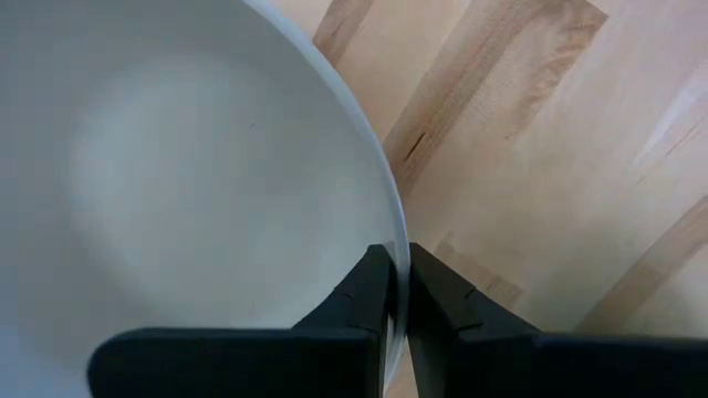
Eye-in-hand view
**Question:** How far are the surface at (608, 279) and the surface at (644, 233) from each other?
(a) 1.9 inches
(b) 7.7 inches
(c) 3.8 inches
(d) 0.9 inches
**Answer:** (d)

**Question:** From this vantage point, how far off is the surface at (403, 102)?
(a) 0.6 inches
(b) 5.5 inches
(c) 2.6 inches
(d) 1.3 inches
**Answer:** (b)

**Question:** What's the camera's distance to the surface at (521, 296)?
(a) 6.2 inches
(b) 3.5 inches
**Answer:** (a)

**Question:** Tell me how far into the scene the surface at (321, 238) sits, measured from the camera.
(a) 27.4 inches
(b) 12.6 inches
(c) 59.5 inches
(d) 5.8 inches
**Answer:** (d)

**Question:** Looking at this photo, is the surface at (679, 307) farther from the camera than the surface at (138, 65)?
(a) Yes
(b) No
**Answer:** (a)

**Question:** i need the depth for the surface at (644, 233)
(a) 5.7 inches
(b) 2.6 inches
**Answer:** (a)

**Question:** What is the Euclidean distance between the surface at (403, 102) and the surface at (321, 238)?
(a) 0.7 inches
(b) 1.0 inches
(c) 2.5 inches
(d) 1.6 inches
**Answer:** (c)

